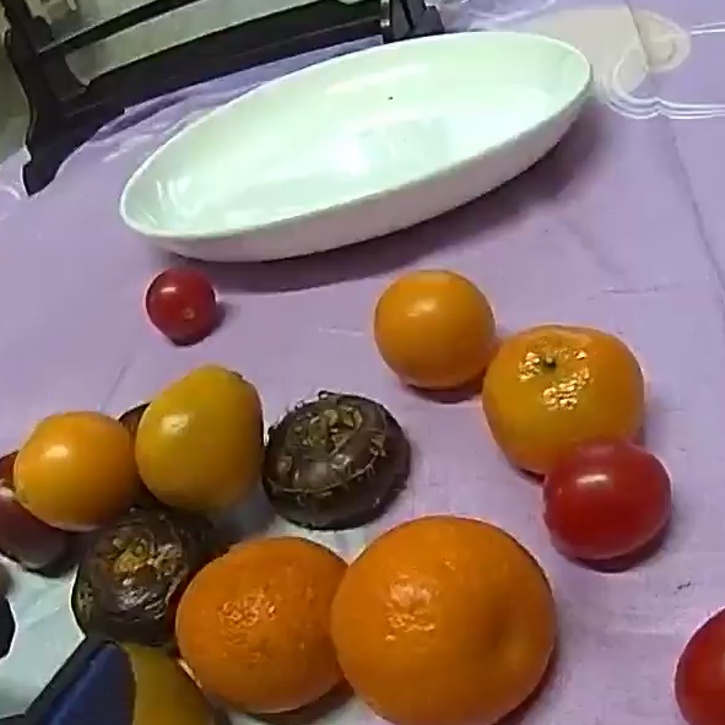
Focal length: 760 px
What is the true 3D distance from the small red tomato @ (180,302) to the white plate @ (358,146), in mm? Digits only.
178
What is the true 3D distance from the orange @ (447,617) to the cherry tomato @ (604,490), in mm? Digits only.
50
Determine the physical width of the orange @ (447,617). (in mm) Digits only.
43
